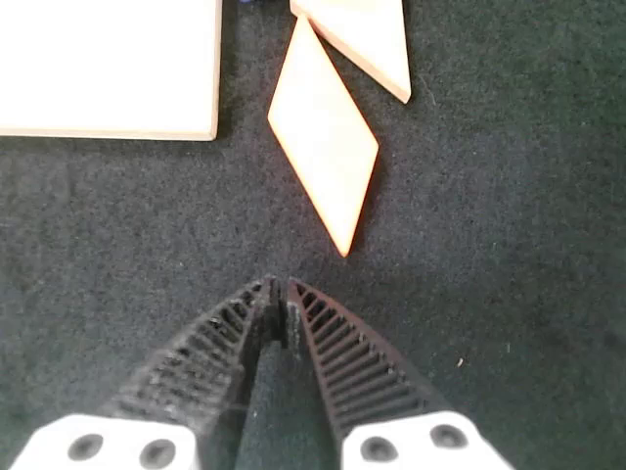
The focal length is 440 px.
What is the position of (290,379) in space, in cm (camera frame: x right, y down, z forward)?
(-0.5, 4.6, 13.7)

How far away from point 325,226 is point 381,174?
0.025 m

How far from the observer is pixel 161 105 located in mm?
144

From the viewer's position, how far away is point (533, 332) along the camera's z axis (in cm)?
13.6

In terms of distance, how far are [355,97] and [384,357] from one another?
8.6 centimetres

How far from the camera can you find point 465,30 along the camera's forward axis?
0.478ft

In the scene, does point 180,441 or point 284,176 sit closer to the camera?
point 180,441

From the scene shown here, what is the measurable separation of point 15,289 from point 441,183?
140 mm

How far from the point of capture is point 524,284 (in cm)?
13.7

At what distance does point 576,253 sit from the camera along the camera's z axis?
13.8 centimetres

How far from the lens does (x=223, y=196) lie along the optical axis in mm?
143

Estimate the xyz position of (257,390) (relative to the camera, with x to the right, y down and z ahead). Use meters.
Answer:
(-0.015, 0.050, 0.137)

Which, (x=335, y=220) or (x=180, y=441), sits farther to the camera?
(x=335, y=220)

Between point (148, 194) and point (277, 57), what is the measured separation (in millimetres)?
62

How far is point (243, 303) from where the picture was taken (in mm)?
115

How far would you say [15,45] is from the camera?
148mm

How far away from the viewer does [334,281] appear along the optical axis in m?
0.139

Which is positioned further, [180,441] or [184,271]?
[184,271]

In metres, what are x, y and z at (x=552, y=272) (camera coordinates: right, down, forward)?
(0.075, 0.014, 0.137)

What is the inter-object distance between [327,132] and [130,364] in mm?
96

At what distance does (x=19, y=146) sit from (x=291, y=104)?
0.299ft
